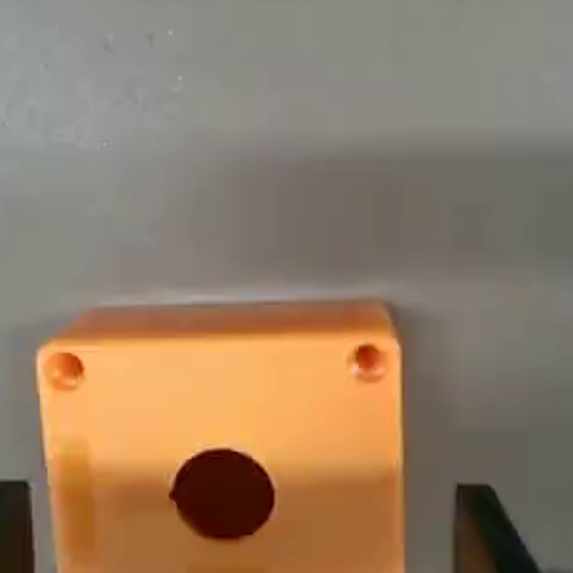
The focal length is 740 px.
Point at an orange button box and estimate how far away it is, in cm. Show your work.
Location: (222, 465)
Edges: (49, 476), (400, 470)
Span in pixels = √((400 - 49)² + (476 - 470)²) = 351 px
Physical span ≈ 7.5 cm
Distance = focal length × physical span / span in pixels = 740 × 7.5 / 351 = 15.8 cm
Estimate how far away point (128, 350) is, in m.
0.154
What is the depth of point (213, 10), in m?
0.174
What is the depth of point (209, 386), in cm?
15.4
